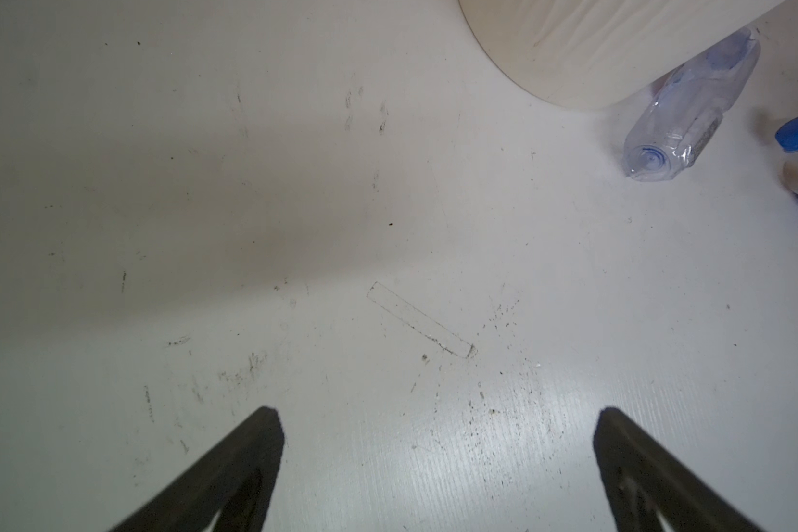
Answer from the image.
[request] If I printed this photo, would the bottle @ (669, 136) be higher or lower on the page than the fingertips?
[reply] Higher.
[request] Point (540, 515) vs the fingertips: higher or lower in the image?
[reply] Lower.
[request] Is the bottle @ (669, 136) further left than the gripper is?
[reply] No.
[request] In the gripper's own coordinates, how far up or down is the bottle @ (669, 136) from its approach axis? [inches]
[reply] 1.7 in up.
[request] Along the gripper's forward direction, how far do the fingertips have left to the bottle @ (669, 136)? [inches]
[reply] 7.7 in.
